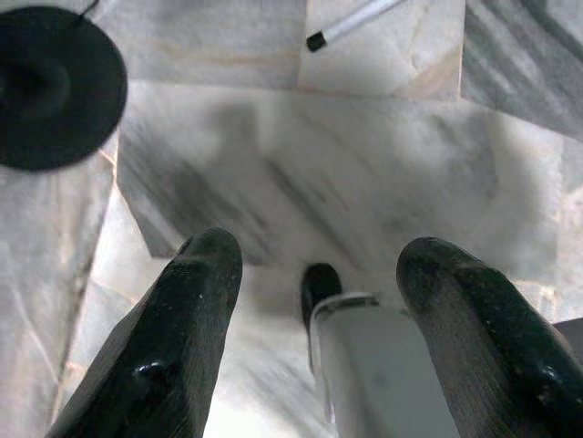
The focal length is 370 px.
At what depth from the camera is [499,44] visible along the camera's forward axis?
0.692m

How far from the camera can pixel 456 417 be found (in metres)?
0.076

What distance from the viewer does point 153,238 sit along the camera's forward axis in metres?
0.641

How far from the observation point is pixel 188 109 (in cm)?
65.4

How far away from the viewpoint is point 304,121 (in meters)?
0.658

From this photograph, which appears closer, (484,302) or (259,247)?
(484,302)

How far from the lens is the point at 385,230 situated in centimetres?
65.0

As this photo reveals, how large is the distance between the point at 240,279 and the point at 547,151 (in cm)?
76.0

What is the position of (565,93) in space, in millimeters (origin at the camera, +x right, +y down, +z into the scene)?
(499, -226, 691)

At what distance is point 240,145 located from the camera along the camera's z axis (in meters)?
0.652

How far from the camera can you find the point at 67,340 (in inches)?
24.93

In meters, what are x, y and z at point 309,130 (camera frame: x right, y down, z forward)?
(0.024, -0.150, 0.658)

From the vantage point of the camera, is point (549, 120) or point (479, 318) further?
point (549, 120)

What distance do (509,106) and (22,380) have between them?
0.980 metres

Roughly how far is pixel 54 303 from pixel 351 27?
2.332 ft

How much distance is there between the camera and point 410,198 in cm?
65.7

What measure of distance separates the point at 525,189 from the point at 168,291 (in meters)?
0.748

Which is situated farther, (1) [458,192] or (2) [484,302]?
(1) [458,192]

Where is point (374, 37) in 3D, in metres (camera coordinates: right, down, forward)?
(0.144, -0.324, 0.678)

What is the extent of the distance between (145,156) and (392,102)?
0.447m

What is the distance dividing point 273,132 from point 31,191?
1.404ft
